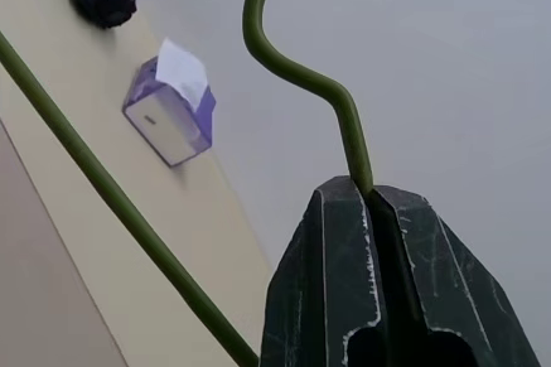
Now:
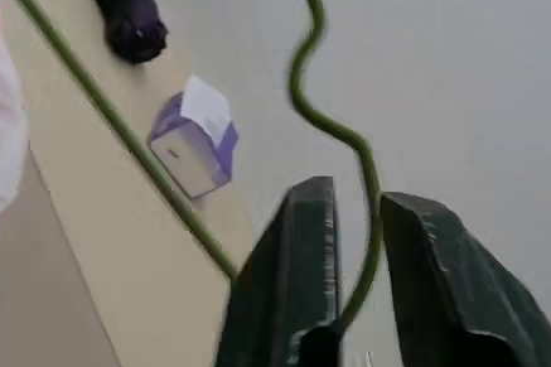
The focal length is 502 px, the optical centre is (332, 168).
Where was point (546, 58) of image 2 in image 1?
[525, 12]
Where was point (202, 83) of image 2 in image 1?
[176, 48]
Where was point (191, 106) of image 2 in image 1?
[166, 71]
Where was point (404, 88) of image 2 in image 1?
[383, 47]
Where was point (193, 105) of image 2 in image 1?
[168, 70]
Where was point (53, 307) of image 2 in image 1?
[36, 276]
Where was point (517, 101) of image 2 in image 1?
[497, 56]
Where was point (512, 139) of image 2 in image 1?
[493, 95]
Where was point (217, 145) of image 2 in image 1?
[195, 110]
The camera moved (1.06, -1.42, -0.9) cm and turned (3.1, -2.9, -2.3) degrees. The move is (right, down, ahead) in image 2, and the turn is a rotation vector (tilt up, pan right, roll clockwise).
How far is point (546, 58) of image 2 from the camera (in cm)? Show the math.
In image 1: (525, 12)
Lens distortion: small
Without the rotation = (525, 12) rotated by (-3.1, 2.9, 2.3) degrees = (557, 47)
Shift in x = 557 − 546 = 11 px
Pixels from centre = 557 − 332 = 225 px
Depth = (focal length × move right − pixels from centre × move ahead) / shift = (502 × 1.06 − 225 × (-0.9)) / 11 = (532.12 − (-202.5)) / 11 = 734.62 / 11 = 66.8 cm
